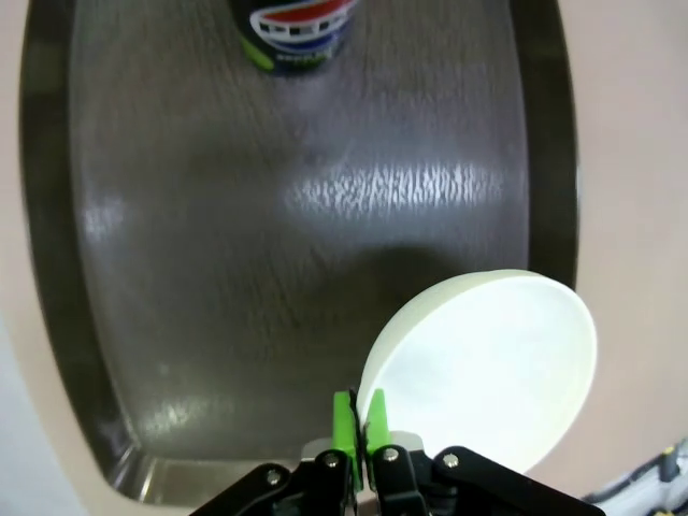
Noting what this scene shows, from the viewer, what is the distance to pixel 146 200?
167 mm

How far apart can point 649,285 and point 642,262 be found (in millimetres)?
32

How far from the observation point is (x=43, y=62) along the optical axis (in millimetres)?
134

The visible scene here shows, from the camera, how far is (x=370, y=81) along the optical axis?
17.4 cm

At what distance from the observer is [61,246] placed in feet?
0.529

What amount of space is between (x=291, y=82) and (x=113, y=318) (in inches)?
5.77

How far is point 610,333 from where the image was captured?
0.271 metres

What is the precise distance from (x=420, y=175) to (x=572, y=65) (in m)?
0.150

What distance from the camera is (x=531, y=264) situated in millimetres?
221

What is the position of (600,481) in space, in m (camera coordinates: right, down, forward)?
(0.317, 0.257, 0.337)

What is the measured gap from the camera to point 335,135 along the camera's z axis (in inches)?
7.04

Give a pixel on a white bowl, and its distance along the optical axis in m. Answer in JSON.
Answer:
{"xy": [484, 366], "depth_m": 0.156}

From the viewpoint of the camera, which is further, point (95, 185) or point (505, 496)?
point (95, 185)

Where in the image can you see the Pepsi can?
(296,33)

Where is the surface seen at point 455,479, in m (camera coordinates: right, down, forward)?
(0.029, 0.052, 0.082)

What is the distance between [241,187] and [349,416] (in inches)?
4.38

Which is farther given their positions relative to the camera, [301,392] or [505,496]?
[301,392]

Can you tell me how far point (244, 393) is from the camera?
0.649ft

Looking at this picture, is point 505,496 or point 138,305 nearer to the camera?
point 505,496
